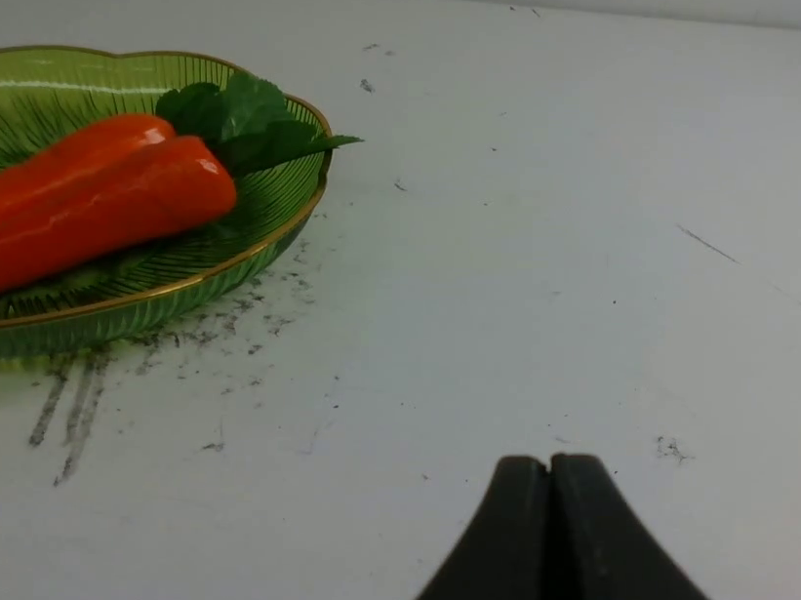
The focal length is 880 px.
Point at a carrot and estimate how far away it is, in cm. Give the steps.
Location: (165, 191)
Edge pixels: (37, 200), (61, 270)
Apparent size = √((61 - 37)² + (270 - 200)²) = 74 px
True size ≈ 2.9 cm
Depth = focal length · true size / apparent size = 880 · 2.9 / 74 = 34.5 cm
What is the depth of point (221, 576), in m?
0.27
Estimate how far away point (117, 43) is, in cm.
61.1
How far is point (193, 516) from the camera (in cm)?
28.9
